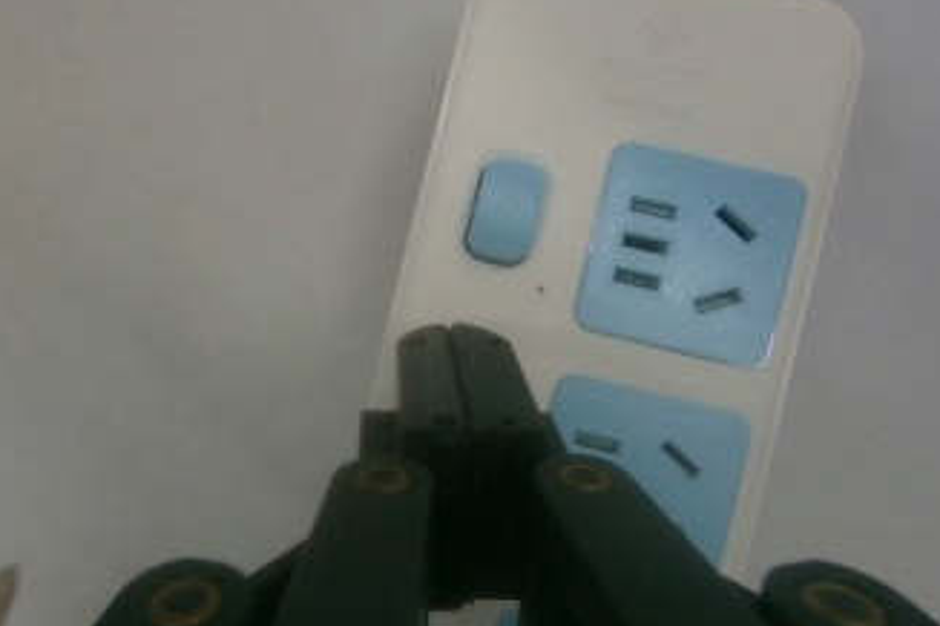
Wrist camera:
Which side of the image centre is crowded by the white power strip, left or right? right
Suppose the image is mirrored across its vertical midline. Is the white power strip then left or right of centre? left
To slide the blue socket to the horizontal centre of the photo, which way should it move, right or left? left
